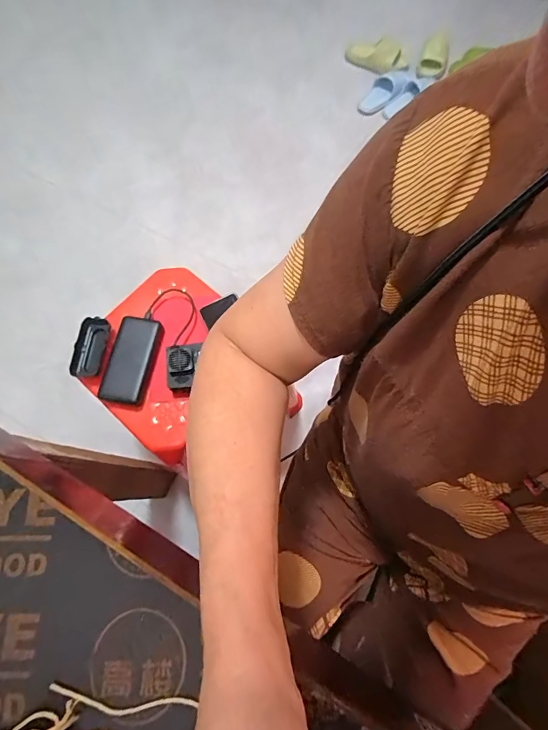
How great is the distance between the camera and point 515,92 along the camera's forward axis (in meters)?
0.173

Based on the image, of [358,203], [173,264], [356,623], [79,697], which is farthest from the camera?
[173,264]

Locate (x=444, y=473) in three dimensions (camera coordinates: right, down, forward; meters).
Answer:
(0.114, 0.072, 0.255)

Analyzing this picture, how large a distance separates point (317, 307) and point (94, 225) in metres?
1.262

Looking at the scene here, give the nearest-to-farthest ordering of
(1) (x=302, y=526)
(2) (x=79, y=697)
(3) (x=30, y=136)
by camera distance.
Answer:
(2) (x=79, y=697) < (1) (x=302, y=526) < (3) (x=30, y=136)

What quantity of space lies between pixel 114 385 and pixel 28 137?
137.3cm

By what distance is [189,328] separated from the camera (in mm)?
684

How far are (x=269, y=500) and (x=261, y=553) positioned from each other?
34 millimetres

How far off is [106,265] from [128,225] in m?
0.175

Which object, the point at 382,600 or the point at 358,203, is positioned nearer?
the point at 358,203

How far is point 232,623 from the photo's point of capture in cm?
17.5

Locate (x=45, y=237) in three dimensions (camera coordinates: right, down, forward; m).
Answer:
(-0.722, -0.406, 1.208)

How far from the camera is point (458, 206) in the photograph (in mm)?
190

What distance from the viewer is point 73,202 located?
126.1cm

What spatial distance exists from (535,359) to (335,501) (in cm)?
33.4

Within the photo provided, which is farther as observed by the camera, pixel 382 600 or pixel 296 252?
pixel 382 600

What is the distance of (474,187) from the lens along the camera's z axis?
18.5cm

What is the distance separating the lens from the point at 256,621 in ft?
0.584

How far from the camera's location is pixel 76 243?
1.235m

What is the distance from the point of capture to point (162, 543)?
372mm

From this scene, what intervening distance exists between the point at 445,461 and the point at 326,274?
0.145m

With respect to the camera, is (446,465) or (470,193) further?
(446,465)

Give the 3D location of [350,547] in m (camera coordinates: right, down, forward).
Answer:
(0.094, 0.224, 0.468)
